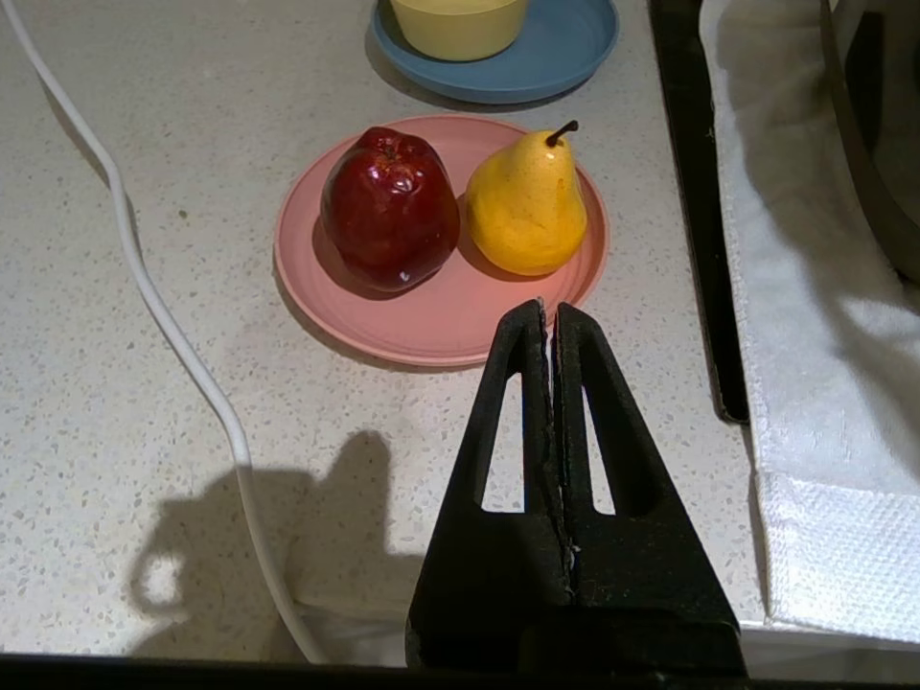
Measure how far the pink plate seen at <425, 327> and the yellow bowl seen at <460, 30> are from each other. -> roughly 251 millimeters
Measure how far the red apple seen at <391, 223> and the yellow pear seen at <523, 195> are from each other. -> roughly 72 millimeters
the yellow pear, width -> roughly 65 millimeters
